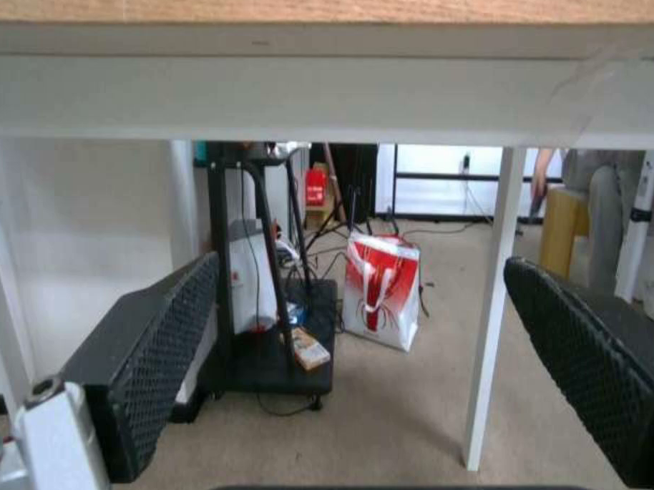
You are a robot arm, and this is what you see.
- The spot at pixel (41, 256) is less than 50 cm from camera, true? (Y/N)
- N
- The white table leg at pixel (490, 304) is less than 100 cm from camera, true? (Y/N)
- Y
- The spot at pixel (339, 410) is less than 60 cm from camera, true? (Y/N)
- N
- The spot at pixel (247, 275) is less than 200 cm from camera, true? (Y/N)
- Y
- The spot at pixel (404, 456) is less than 72 cm from camera, true? (Y/N)
- N
- The spot at pixel (115, 442) is less than 3 cm from camera, true? (Y/N)
- N
